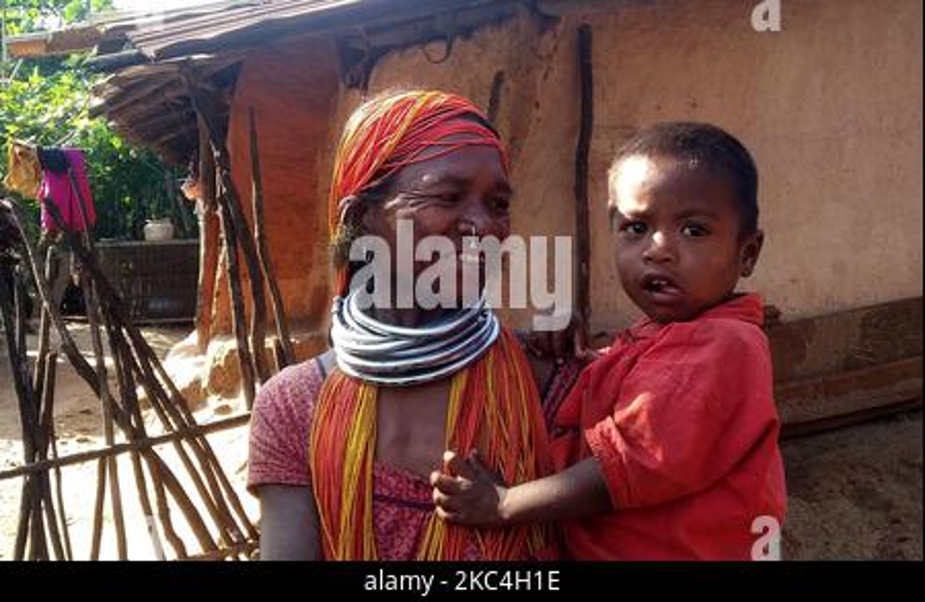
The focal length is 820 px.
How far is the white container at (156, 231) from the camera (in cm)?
659.4
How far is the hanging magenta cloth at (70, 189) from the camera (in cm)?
297.8
